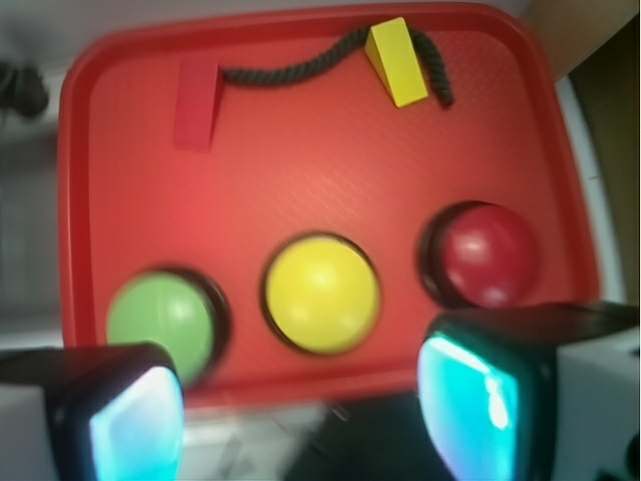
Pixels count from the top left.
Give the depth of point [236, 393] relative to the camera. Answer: 8.9 inches
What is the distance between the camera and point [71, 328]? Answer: 8.8 inches
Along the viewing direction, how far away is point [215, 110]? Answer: 10.0 inches
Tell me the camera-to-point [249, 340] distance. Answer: 9.3 inches
